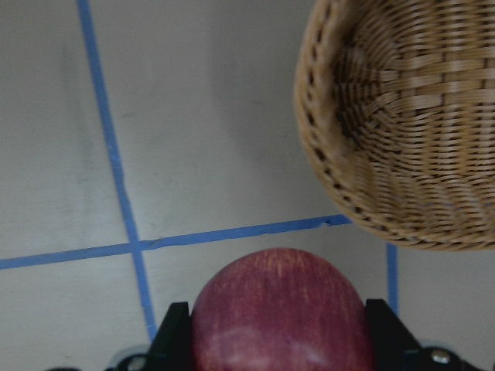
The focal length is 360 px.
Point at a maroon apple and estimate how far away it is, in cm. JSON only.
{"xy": [279, 311], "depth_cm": 13.5}
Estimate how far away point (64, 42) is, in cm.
29.3
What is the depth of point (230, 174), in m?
0.32
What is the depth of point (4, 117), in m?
0.31
